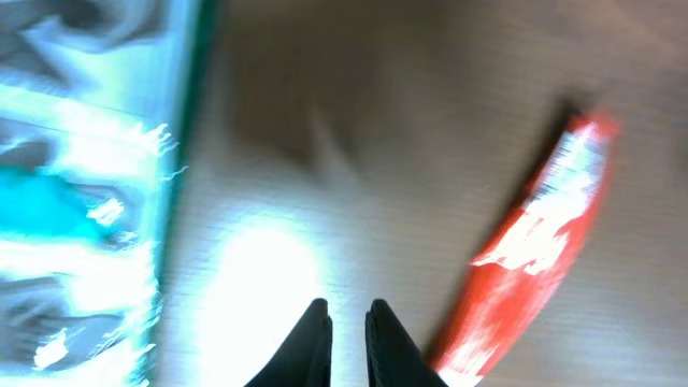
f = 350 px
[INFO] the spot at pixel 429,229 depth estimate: 14.5 centimetres.
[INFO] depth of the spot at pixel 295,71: 11.7 centimetres.
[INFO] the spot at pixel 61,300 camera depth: 11.3 centimetres.
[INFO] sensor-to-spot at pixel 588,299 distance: 17.5 centimetres.
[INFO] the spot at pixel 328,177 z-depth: 13.0 centimetres.
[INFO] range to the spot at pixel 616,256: 16.9 centimetres.
